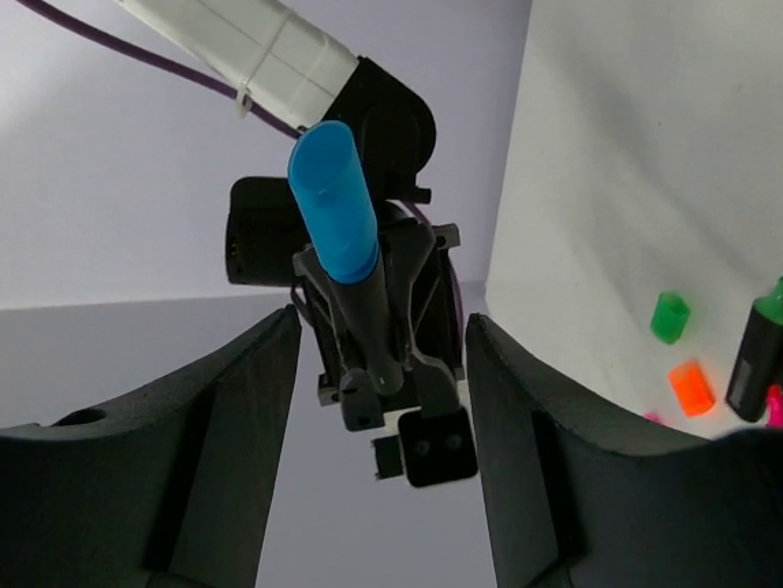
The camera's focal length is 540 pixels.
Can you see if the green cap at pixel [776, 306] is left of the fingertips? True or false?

False

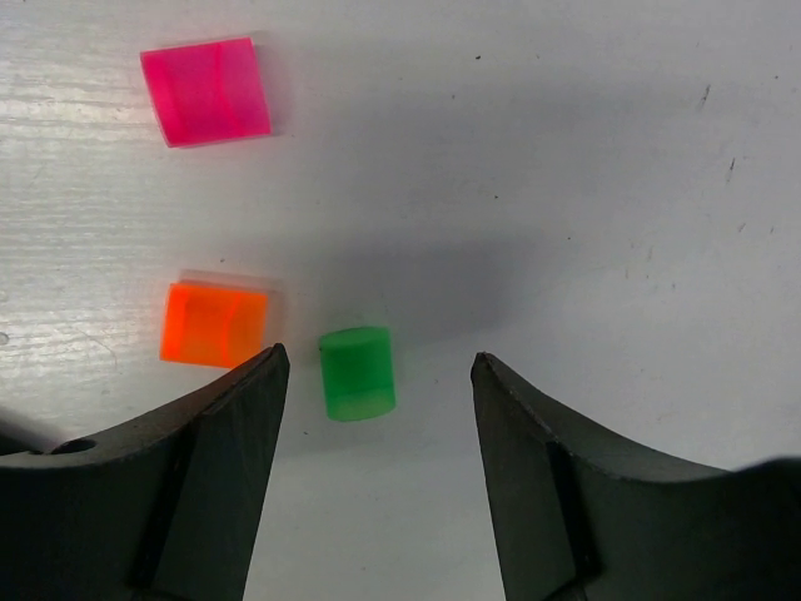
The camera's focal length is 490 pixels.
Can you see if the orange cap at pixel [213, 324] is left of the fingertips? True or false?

True

